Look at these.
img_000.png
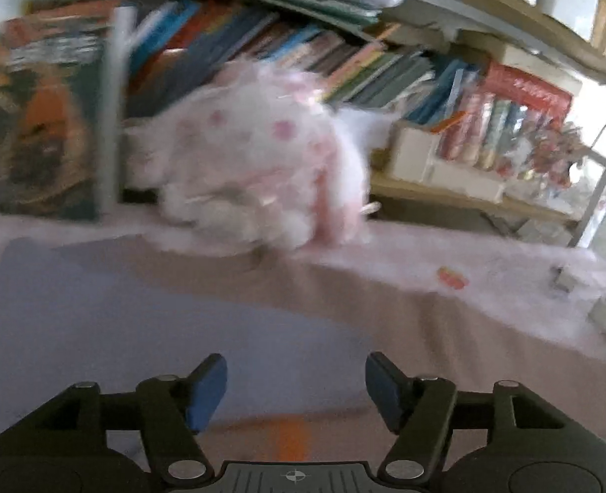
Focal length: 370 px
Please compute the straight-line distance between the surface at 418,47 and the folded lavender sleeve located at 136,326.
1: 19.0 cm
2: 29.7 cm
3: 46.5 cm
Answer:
3
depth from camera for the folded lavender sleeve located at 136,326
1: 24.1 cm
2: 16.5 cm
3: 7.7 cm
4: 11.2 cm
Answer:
1
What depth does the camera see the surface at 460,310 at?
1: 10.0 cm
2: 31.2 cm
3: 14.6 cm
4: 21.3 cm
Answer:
2
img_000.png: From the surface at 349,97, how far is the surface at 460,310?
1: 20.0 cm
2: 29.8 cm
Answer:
2
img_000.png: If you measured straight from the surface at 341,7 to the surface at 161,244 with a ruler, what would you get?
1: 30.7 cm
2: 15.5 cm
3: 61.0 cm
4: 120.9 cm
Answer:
1
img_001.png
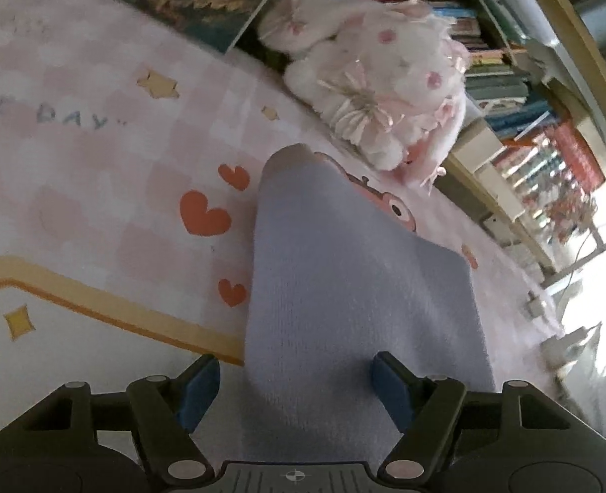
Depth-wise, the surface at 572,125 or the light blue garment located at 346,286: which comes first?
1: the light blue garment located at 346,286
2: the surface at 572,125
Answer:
1
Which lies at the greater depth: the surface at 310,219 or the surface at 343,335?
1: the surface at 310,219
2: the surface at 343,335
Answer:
1
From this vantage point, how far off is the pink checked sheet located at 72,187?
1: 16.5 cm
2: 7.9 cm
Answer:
1
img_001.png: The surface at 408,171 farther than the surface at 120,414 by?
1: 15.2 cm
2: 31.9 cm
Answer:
2
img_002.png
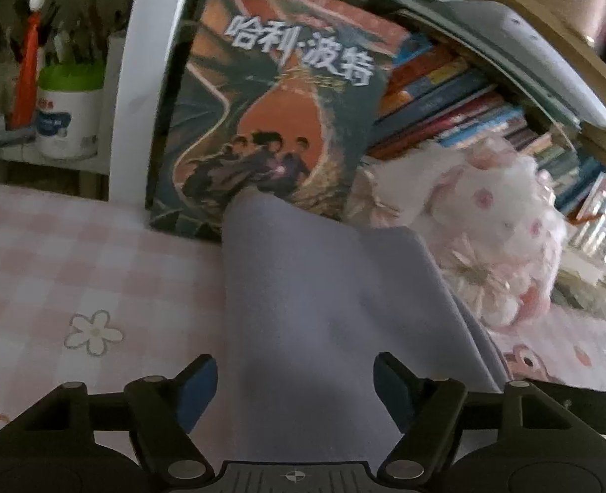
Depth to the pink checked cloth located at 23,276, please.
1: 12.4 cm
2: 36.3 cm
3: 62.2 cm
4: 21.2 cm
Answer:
4
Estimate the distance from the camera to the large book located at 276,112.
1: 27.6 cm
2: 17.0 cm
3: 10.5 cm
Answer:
1
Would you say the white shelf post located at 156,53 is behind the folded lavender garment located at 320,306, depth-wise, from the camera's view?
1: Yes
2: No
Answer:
1
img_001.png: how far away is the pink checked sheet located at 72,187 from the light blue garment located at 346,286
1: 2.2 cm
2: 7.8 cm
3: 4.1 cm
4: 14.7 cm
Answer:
4
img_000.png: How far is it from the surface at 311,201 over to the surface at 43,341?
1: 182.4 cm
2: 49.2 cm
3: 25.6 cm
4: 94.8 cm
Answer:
3
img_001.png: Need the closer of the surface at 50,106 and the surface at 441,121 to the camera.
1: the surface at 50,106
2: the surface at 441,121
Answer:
1
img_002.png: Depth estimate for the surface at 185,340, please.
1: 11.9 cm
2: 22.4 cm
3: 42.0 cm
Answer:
2
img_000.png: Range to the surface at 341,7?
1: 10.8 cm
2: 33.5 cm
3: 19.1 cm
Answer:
2
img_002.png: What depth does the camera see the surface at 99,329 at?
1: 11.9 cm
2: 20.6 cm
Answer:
2
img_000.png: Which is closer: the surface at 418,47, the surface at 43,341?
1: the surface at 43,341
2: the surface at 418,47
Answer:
1
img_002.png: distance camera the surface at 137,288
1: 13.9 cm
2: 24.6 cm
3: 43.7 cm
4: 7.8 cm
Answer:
2
